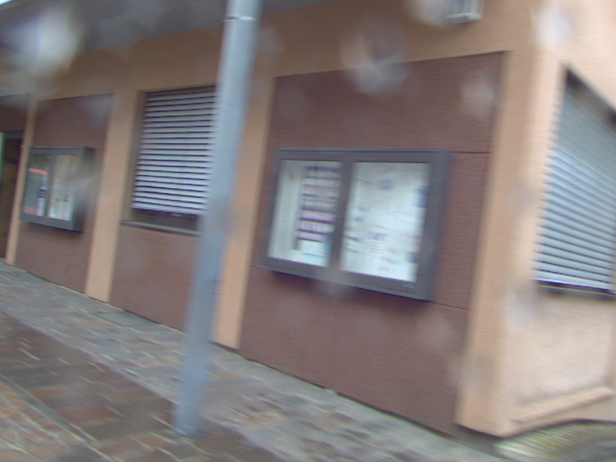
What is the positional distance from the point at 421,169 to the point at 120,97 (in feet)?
17.6

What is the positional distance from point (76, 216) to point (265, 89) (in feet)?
13.3

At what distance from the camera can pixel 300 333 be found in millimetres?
5846

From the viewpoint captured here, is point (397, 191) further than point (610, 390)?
No

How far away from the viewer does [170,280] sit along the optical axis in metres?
7.54

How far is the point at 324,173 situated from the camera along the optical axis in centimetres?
595

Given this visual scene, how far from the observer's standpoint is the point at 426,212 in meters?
4.80

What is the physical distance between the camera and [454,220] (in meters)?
4.80

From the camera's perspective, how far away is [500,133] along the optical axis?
4608mm

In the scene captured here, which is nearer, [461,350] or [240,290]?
[461,350]

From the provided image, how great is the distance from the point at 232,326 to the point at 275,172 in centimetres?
170

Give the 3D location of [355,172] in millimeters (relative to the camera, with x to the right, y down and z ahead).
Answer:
(436, -505, 5417)

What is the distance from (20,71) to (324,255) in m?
7.60

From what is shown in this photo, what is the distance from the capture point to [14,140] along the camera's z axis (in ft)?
38.4

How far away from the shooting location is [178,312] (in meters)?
7.34

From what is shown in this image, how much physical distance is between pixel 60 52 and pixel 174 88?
320cm

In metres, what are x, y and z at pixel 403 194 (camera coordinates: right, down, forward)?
(0.86, -0.31, 5.28)

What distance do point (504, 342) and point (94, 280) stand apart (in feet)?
20.8

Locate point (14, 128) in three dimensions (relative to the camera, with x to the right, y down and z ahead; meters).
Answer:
(-5.28, -1.78, 11.43)

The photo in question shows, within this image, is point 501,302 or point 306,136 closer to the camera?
point 501,302

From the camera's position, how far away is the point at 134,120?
8.56m

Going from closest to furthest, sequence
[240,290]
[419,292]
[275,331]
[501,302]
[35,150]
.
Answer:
[501,302] → [419,292] → [275,331] → [240,290] → [35,150]

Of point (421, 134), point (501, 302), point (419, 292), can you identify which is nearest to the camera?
point (501, 302)
